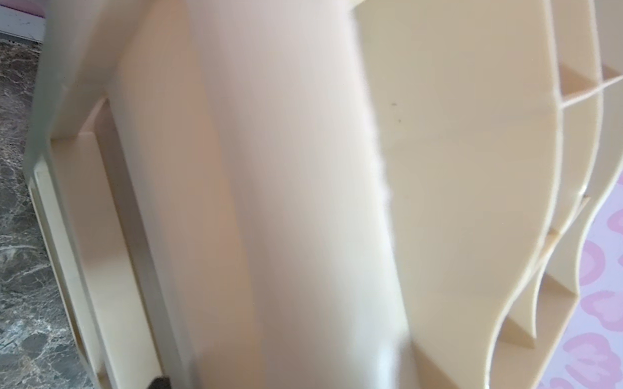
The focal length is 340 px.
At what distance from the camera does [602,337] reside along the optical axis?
0.644m

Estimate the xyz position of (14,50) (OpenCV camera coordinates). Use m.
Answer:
(-0.229, -0.106, 0.220)

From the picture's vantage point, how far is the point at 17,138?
0.217m

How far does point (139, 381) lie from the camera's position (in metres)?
0.117

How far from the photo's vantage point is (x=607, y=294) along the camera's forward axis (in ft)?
2.114

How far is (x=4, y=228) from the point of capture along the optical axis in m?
0.205

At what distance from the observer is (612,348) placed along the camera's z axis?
0.637m

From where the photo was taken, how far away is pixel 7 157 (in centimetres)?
21.1

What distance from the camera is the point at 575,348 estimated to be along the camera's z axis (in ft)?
2.177

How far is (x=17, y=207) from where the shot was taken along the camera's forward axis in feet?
0.695
